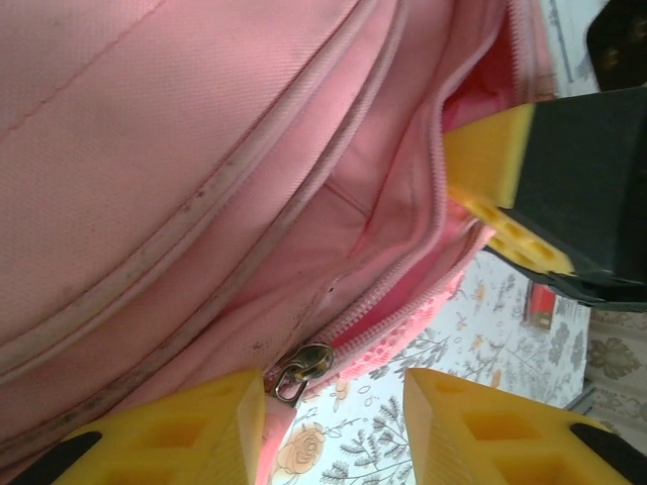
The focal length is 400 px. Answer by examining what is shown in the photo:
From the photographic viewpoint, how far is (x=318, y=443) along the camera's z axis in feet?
0.776

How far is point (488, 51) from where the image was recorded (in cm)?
13.9

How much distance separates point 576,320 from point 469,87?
0.538 m

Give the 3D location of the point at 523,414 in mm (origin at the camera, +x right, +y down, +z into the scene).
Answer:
(34, 30, 69)

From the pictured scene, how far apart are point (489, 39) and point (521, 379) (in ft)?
1.350

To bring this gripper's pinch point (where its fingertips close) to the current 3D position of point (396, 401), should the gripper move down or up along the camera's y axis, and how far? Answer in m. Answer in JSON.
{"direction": "down", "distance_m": 0.081}

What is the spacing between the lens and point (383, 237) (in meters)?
0.136

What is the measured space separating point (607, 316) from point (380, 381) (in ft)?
1.835

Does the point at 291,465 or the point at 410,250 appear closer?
the point at 410,250

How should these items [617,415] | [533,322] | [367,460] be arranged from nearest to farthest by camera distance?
[367,460], [533,322], [617,415]

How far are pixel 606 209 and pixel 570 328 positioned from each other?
1.693 ft

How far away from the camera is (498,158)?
0.124 m

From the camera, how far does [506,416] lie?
0.232 ft

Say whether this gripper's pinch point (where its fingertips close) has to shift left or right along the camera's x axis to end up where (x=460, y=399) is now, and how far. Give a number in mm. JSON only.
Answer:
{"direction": "right", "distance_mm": 23}

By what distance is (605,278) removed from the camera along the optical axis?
0.120 metres

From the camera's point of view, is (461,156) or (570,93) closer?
(461,156)

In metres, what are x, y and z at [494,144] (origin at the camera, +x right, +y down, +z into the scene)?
(0.054, -0.031, 0.126)

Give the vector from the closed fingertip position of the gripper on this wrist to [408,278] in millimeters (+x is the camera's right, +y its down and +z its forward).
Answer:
(25, -23, 36)

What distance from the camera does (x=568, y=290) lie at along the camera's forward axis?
14.8 centimetres

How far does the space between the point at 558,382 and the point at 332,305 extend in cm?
54.4

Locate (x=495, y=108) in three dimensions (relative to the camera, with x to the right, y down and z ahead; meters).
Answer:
(0.061, -0.049, 0.142)

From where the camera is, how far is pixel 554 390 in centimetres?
51.9

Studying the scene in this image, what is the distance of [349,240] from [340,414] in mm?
151

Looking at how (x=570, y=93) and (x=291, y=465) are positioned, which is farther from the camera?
(x=570, y=93)

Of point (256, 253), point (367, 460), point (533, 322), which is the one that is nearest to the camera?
point (256, 253)

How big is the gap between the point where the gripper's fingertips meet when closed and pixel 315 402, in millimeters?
151

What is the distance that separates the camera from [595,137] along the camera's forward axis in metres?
0.118
